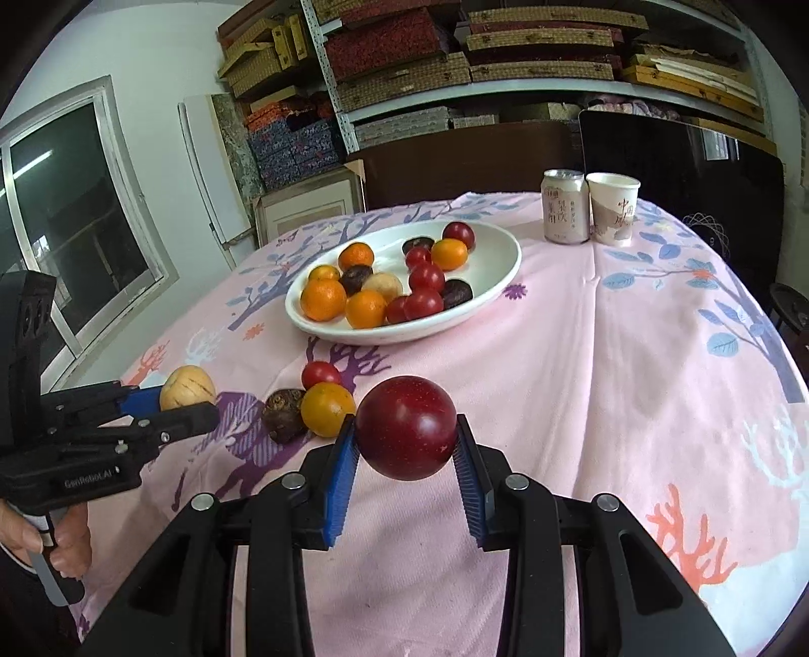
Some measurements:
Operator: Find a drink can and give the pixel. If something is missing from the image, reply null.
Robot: column 566, row 205
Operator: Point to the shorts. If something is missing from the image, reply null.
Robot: null
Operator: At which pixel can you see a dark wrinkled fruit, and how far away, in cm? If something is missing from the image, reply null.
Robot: column 283, row 408, 21.0 cm
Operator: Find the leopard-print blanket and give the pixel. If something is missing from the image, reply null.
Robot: null
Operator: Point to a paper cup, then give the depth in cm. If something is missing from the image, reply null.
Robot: column 612, row 208, 28.3 cm
